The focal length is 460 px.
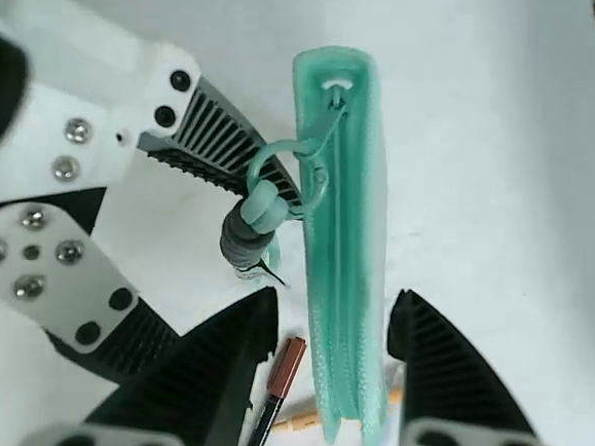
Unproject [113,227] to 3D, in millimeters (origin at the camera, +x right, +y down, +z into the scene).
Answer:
(-115, 3, 293)

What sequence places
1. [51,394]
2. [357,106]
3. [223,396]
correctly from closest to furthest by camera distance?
[223,396] → [357,106] → [51,394]

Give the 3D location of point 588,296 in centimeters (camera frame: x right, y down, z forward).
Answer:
(25.9, 6.6, 41.2)

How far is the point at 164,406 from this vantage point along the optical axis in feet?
0.278

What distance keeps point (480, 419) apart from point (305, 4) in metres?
0.330

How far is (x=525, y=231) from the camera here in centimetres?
39.5

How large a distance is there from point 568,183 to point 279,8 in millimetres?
291

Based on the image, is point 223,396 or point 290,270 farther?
point 290,270

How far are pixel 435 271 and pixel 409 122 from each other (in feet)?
0.394

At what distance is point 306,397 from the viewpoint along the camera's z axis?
32.7cm

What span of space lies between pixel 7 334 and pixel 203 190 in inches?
5.62

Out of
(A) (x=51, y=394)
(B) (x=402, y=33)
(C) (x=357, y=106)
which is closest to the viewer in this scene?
(C) (x=357, y=106)

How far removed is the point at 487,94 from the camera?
39.3 centimetres

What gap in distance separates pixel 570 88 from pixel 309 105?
36.8cm

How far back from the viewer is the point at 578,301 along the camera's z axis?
408 mm

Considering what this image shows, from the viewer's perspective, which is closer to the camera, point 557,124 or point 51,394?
point 51,394

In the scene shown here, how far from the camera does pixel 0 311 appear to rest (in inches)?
10.65

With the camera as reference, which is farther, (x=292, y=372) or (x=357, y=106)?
(x=292, y=372)

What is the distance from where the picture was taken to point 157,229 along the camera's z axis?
0.302 metres

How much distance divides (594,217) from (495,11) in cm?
20.3

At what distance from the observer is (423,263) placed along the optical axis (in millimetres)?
364

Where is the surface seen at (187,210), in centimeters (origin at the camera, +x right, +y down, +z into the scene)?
(-7.3, -0.9, 30.9)

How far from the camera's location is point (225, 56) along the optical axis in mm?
323
